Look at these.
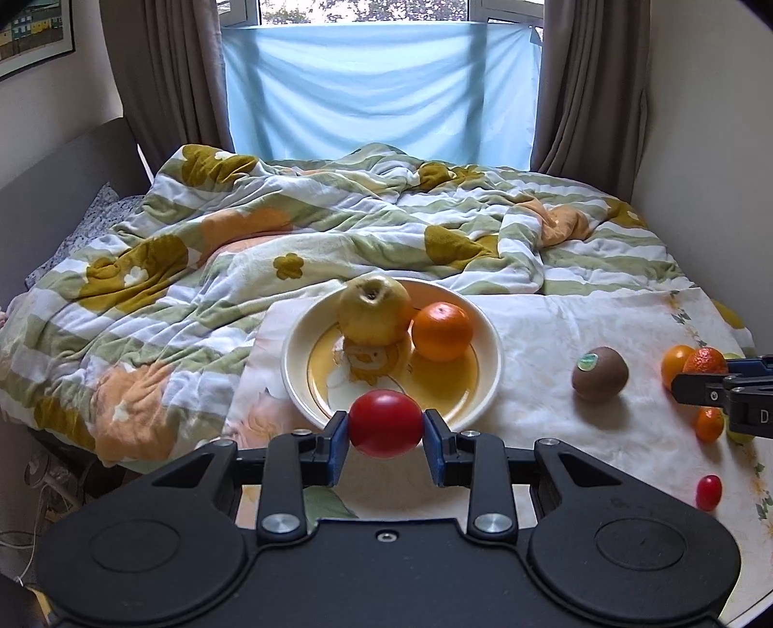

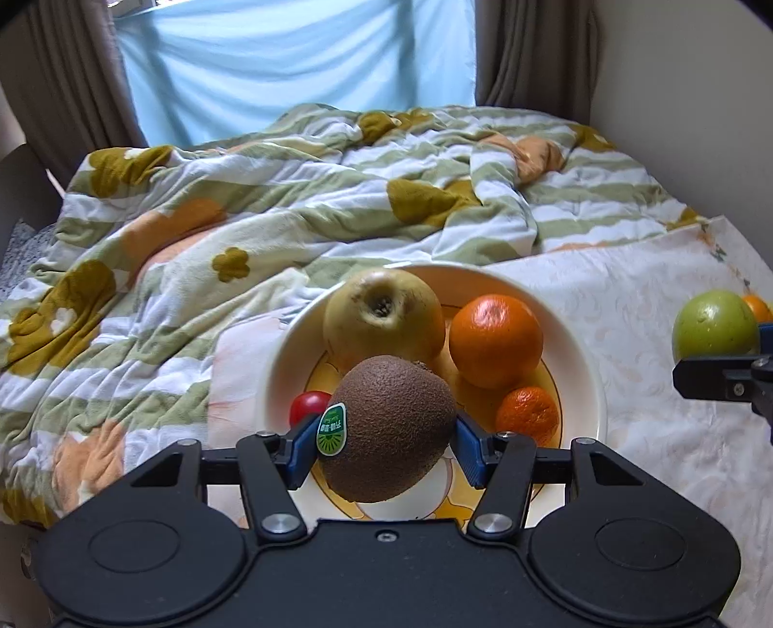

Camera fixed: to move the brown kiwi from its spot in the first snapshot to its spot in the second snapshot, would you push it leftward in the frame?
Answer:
Yes
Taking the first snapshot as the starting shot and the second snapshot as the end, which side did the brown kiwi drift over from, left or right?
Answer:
Right
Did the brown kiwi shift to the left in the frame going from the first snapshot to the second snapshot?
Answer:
Yes
